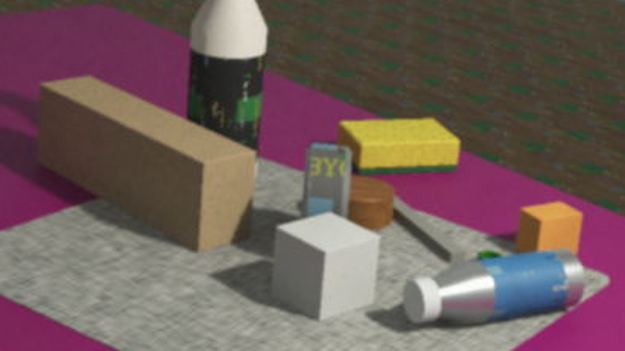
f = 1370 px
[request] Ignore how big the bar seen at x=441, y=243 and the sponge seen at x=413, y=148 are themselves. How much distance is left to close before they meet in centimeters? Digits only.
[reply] 4
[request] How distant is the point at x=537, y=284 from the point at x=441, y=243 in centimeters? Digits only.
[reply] 13
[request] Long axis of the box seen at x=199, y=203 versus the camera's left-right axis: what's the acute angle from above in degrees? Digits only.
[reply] 48
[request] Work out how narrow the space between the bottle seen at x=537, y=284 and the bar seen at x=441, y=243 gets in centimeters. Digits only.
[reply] 7
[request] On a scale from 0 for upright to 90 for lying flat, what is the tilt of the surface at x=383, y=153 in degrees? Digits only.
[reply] 1
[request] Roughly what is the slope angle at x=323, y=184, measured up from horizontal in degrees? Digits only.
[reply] 55
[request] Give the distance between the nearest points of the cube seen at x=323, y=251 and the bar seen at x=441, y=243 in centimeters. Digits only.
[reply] 10
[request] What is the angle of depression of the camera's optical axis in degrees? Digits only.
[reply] 20
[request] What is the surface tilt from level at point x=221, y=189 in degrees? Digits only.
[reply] 90
